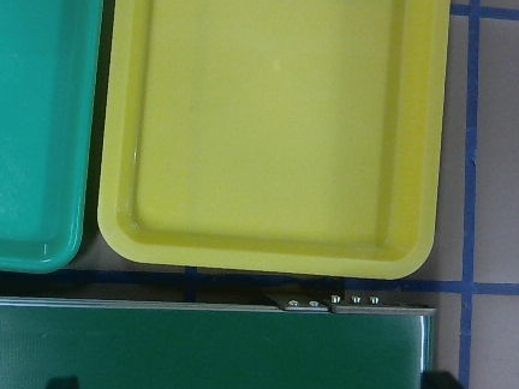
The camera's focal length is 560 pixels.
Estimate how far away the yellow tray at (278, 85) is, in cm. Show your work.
Real size ≈ 26.1 cm
Edge pixels: (112, 67), (442, 89)
Size in the image = √((442 − 112)² + (89 − 67)²) = 331 px
Distance = focal length × real size ÷ size in the image = 560 × 26.1 ÷ 331 = 44.2 cm
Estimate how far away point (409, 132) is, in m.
0.46
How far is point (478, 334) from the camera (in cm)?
47.4
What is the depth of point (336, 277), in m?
0.46
